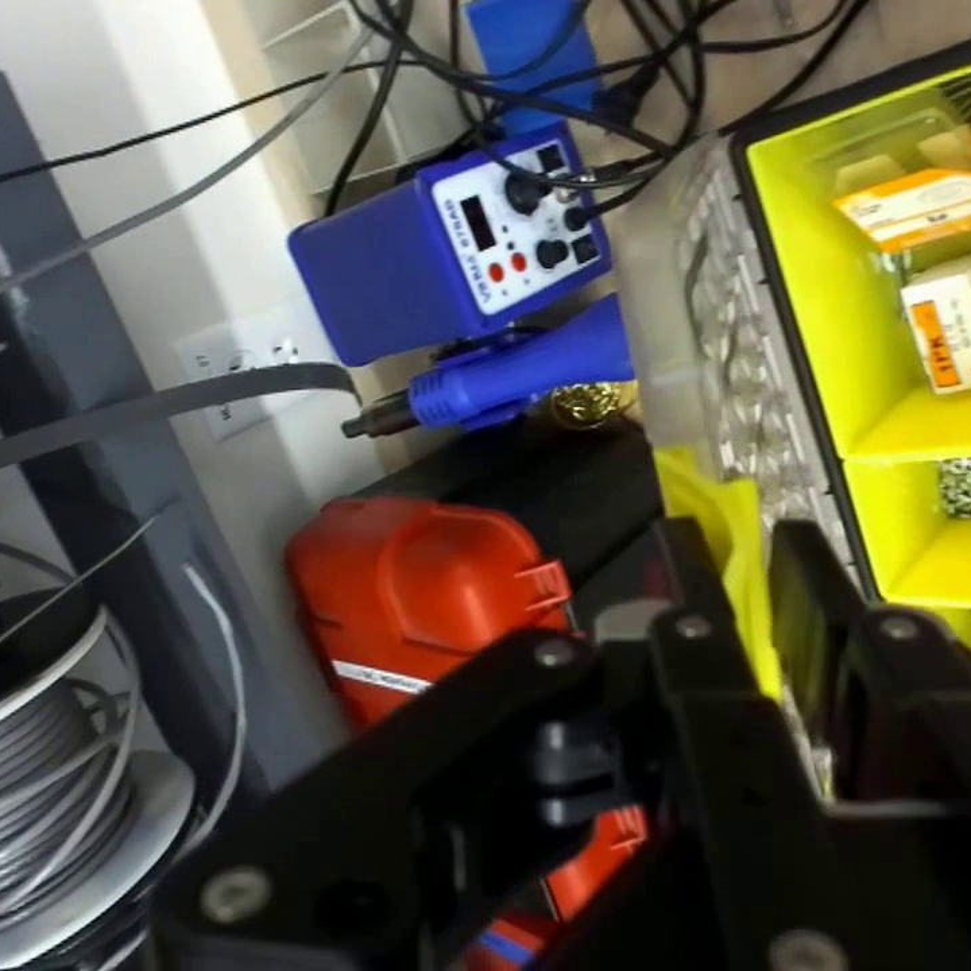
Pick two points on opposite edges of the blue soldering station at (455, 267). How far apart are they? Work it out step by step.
Actual span: about 16.0 cm
Opposite edges: (425, 169), (502, 419)
Apparent span = sqrt((502 - 425)^2 + (419 - 169)^2) = 262 px
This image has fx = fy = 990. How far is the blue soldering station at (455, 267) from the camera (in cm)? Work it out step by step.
Distance from the camera = focal length * actual span / apparent span = 990 * 16.0 / 262 = 60.5 cm
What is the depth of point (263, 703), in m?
0.610
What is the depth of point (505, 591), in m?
0.580
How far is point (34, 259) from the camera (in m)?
0.521
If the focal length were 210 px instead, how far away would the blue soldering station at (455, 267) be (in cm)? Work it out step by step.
Distance from the camera = focal length * actual span / apparent span = 210 * 16.0 / 262 = 12.8 cm
